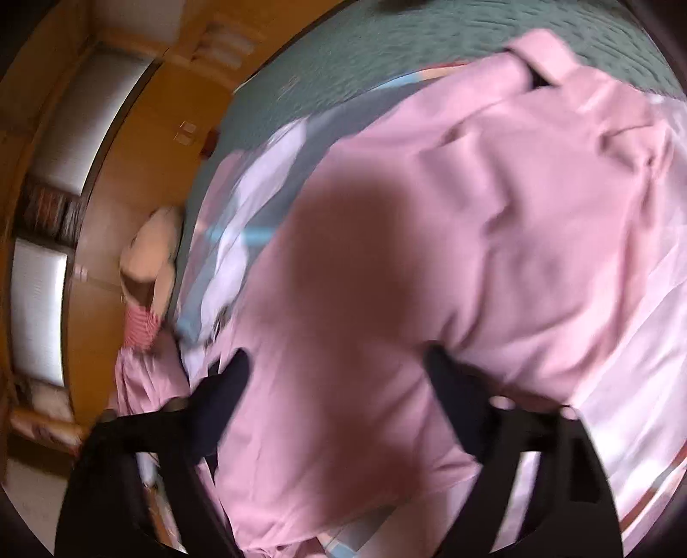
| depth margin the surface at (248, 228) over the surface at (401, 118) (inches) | 4.9 |
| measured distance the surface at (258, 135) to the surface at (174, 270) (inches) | 20.7 |
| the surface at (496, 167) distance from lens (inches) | 4.3 |
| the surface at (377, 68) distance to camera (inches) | 8.2 |
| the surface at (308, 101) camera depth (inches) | 11.8 |
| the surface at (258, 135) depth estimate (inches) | 16.5 |
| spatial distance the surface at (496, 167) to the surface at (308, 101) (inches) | 11.6 |
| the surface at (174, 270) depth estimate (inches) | 28.1 |
